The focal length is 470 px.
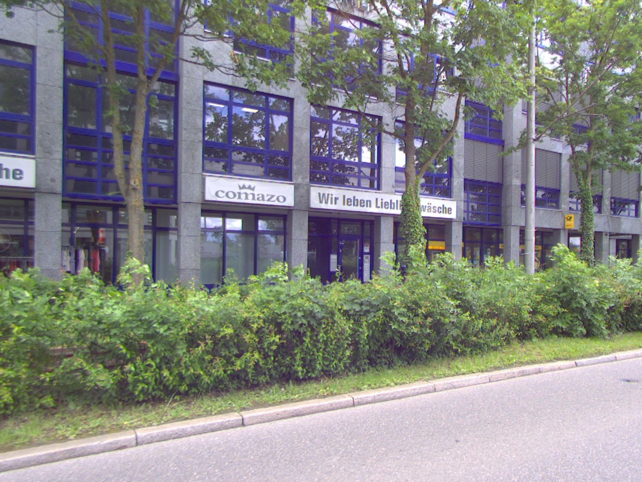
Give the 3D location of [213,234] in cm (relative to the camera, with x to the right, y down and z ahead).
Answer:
(-410, -23, 1817)

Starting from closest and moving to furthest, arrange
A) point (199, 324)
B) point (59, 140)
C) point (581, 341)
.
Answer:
1. point (199, 324)
2. point (581, 341)
3. point (59, 140)

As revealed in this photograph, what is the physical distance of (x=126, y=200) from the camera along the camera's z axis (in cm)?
1005

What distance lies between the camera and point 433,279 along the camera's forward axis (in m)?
7.24

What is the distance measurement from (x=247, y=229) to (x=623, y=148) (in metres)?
14.4

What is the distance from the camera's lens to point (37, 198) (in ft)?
42.0

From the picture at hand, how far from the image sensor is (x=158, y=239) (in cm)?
1728

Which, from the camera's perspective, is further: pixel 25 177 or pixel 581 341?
pixel 25 177

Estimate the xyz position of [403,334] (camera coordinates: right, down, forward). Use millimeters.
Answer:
(1111, 1204, 6239)

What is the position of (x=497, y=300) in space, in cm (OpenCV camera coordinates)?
(289, 93, 755)

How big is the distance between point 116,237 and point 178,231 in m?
2.94

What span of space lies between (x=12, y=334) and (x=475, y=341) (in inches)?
229

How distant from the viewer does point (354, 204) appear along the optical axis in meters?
17.4

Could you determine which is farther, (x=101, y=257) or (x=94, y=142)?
(x=101, y=257)

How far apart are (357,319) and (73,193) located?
10996 millimetres

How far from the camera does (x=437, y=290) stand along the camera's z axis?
645 cm

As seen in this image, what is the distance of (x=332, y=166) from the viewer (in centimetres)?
1738

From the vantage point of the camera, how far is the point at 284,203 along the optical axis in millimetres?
16203

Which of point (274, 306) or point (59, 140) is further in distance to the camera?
point (59, 140)

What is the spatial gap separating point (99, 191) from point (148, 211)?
2654 mm

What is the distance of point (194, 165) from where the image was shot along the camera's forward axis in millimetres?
14744

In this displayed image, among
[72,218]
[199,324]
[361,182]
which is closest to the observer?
[199,324]

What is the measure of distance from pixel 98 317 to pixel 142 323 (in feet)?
1.33
